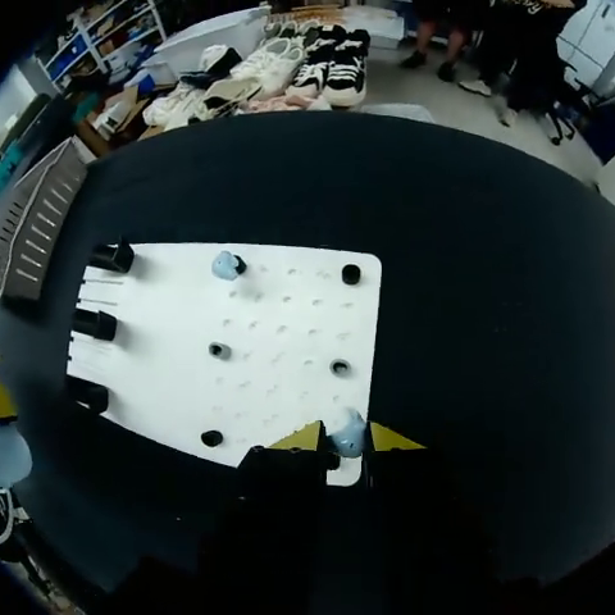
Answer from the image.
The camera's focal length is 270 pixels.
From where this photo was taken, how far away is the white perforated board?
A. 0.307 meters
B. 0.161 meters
B.

